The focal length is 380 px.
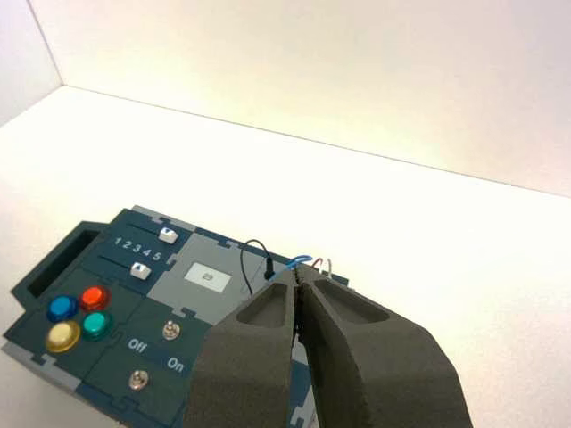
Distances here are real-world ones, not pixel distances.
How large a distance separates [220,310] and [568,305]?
44.9cm

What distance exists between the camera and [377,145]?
0.694 meters

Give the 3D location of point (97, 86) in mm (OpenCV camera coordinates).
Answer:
(-431, -295, 851)

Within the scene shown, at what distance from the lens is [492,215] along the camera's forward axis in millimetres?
610

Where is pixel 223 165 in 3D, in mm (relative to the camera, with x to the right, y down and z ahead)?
(-114, -89, 691)

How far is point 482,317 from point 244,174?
426mm

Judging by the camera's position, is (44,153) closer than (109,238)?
No

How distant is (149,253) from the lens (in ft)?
1.482

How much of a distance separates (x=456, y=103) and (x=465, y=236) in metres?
0.204

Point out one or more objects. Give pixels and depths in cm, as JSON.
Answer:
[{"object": "box", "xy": [193, 259], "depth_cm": 44.7}]

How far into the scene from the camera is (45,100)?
848 millimetres

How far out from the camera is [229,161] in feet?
2.294

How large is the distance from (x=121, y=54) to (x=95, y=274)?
0.530 metres

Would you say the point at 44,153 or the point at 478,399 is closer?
the point at 478,399

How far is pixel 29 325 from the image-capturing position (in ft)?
1.270

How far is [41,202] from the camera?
2.059ft

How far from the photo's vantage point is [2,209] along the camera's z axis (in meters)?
0.617

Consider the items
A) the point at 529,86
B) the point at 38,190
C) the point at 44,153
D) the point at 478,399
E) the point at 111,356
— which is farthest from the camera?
the point at 44,153
